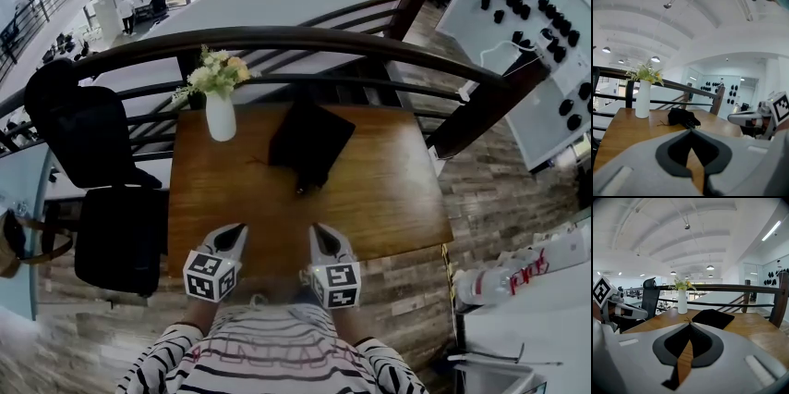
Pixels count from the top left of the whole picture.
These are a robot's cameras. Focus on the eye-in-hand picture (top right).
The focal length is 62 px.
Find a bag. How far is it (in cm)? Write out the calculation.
Location: (682, 117)
Endpoints: (667, 115), (700, 122)
Apparent size = √((700 - 667)² + (122 - 115)²) = 34 px
Physical size ≈ 24.1 cm
Distance = focal length · physical size / apparent size = 62 · 24.1 / 34 = 43.9 cm
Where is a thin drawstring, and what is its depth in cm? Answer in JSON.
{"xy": [663, 123], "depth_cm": 40.1}
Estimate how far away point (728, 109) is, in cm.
341.6
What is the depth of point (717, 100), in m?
1.60
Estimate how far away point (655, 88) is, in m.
1.91
